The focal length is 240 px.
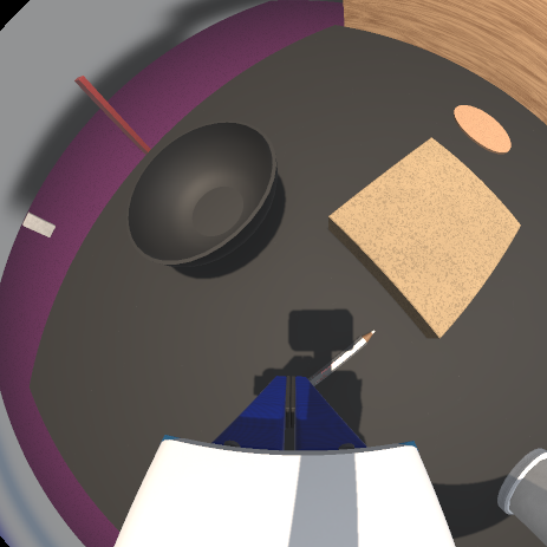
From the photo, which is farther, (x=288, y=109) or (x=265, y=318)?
(x=288, y=109)

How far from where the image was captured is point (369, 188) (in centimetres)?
18.9

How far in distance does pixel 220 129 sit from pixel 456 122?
31.0cm

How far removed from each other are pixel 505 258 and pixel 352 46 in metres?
0.461

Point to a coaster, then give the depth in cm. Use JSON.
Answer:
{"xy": [482, 129], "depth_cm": 20.2}

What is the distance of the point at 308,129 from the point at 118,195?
0.957ft

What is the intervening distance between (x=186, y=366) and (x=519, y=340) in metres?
0.344

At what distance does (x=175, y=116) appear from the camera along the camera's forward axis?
173.8cm

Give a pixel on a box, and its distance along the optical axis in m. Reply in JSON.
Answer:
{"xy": [427, 234], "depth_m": 0.168}

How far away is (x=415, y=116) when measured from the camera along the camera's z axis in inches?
9.11

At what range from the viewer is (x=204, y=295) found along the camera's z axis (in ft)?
0.751

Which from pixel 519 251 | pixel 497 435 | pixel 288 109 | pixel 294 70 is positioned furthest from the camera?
pixel 294 70

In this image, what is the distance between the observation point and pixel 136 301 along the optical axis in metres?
0.248

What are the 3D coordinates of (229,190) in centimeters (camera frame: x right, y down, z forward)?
(-4.8, -9.0, 24.9)

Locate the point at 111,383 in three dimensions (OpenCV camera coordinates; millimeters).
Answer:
(-207, 134, 232)

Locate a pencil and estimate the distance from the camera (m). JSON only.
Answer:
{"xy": [340, 359], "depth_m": 0.179}

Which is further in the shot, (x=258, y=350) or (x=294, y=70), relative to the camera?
(x=294, y=70)

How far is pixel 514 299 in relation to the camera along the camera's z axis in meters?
0.155

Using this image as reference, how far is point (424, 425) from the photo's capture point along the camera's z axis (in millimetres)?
152

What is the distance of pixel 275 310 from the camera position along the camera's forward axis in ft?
0.688
